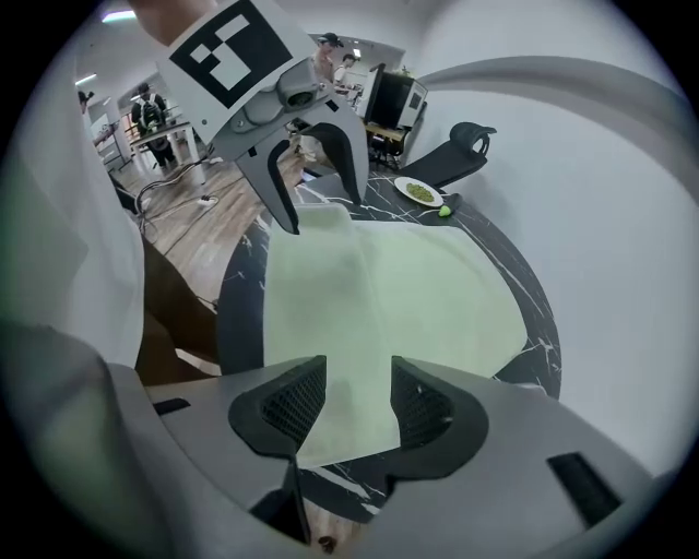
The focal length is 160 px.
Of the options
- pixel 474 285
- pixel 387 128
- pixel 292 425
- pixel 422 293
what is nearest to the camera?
pixel 292 425

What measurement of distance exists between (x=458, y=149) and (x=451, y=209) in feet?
1.698

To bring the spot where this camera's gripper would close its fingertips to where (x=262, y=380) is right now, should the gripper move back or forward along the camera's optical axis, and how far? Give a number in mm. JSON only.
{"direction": "back", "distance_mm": 36}

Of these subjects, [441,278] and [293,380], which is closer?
[293,380]

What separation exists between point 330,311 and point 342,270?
63 mm

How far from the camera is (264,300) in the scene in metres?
0.185

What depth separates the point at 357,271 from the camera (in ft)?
0.757

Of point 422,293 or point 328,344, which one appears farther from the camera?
point 422,293

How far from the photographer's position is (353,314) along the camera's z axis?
194mm

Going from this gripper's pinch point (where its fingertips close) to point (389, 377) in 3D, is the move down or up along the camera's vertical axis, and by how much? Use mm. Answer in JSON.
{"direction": "down", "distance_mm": 54}

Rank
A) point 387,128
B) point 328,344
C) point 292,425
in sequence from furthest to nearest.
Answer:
point 387,128
point 328,344
point 292,425

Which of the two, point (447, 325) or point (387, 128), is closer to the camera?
point (447, 325)

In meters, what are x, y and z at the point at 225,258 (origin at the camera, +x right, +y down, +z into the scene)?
(-0.888, -0.137, 0.957)

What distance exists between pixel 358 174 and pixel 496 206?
0.917 meters

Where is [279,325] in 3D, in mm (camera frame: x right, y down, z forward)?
(-85, 53, 170)

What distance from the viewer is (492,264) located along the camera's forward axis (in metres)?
0.324

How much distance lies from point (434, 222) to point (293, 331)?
378mm

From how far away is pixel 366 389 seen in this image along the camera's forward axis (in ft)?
0.493

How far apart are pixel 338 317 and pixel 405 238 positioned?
0.650 feet

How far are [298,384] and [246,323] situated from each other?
5.03 inches

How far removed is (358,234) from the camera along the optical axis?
0.276 m

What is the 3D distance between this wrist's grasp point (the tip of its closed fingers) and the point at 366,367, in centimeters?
7.3

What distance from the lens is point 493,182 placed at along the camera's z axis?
663 mm

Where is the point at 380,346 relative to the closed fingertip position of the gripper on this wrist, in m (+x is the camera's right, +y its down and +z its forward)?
(0.036, 0.025, 0.073)

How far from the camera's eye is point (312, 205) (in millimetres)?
296

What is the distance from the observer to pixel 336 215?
28.8 cm

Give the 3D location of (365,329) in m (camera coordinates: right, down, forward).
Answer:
(0.012, 0.060, 0.187)
